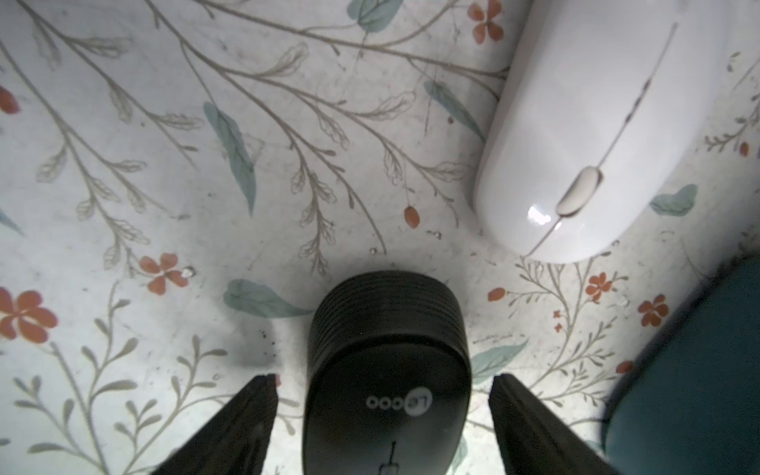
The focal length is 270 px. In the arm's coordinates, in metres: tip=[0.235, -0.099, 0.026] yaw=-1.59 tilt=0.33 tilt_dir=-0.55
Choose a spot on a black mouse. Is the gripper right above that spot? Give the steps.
Black mouse: at (386, 394)
Where the gripper would land: (380, 388)
Gap right in the image ≈ 0.000 m
Gap up in the image ≈ 0.009 m, ignoring height (the point only appears below the landing spot because of the viewpoint)
Image right, in the arm's axes = (cos(yaw), sin(yaw)) = (cos(-1.59), sin(-1.59)) = (-0.019, -1.000)
Image up, in the arm's axes = (-sin(yaw), cos(yaw)) = (1.000, -0.019)
Move = gap right * image right + gap up * image up = 0.000 * (-0.019, -1.000) + 0.009 * (1.000, -0.019) = (0.009, 0.000) m
Goal = tip + move = (0.235, -0.099) + (0.009, 0.000) = (0.244, -0.099) m
Distance to move = sqrt(0.009^2 + 0.000^2) = 0.009 m
Lined up (within 0.02 m)? 0.009 < 0.02, so yes
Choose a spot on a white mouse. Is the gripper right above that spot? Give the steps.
White mouse: at (592, 135)
Where the gripper would land: (380, 388)
Gap right in the image ≈ 0.060 m
Gap up in the image ≈ 0.080 m
Image right, in the arm's axes = (cos(yaw), sin(yaw)) = (cos(-1.59), sin(-1.59)) = (-0.019, -1.000)
Image up, in the arm's axes = (-sin(yaw), cos(yaw)) = (1.000, -0.019)
Move = gap right * image right + gap up * image up = 0.060 * (-0.019, -1.000) + 0.080 * (1.000, -0.019) = (0.079, -0.062) m
Goal = tip + move = (0.235, -0.099) + (0.079, -0.062) = (0.314, -0.161) m
Distance to move = sqrt(0.079^2 + (-0.062)^2) = 0.100 m
Lined up (within 0.02 m)? 0.100 >= 0.02, so no
